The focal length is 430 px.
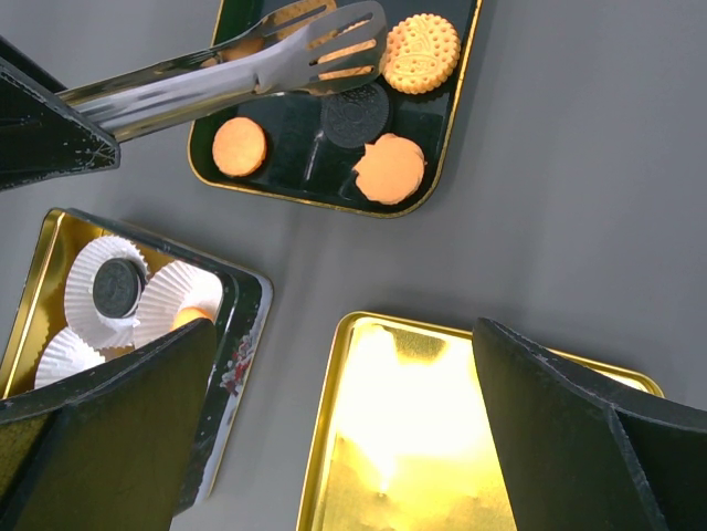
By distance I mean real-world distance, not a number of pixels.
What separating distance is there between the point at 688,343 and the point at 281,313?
0.764 feet

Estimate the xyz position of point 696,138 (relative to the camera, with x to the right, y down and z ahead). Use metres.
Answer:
(0.176, -0.067, 0.220)

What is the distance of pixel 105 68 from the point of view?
1.237 ft

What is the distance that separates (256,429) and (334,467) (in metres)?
0.061

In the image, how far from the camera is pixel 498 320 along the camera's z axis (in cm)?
24.7

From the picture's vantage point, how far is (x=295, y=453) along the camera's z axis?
0.285m

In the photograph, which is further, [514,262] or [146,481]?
[514,262]

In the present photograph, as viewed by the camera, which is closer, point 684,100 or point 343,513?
point 684,100

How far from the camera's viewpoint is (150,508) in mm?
101

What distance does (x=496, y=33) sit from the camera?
0.852ft

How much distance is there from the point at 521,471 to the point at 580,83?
22.2cm

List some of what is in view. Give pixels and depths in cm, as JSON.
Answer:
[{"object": "dark gold-rimmed tray", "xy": [292, 155], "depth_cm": 29.9}, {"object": "shiny gold lid", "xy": [420, 443], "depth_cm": 25.7}, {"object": "small round cookies", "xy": [420, 52], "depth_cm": 25.9}]

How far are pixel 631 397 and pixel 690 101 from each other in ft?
0.713

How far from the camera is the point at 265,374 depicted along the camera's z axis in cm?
29.7

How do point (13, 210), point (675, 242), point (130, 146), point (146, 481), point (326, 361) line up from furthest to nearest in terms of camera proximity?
point (13, 210) → point (130, 146) → point (326, 361) → point (675, 242) → point (146, 481)

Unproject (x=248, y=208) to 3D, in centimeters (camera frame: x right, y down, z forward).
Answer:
(-7.6, -4.4, 31.3)

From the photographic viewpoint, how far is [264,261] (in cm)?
30.4

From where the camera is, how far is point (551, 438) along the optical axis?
0.092 meters
